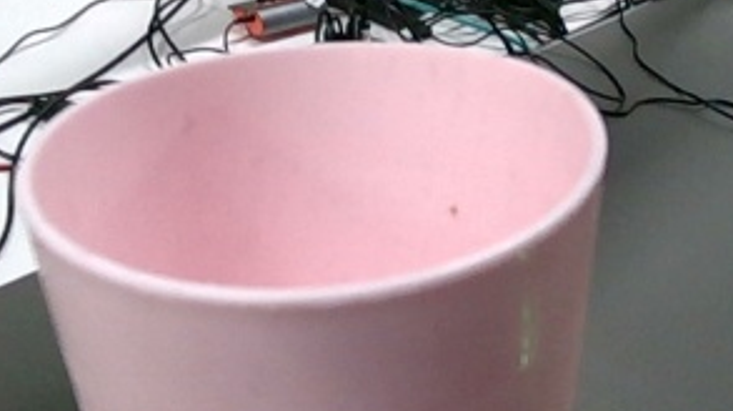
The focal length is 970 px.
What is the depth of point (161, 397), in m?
0.091
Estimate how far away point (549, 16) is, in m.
1.176
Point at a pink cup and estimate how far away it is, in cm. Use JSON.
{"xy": [316, 251], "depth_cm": 14.7}
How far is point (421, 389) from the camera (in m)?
0.090
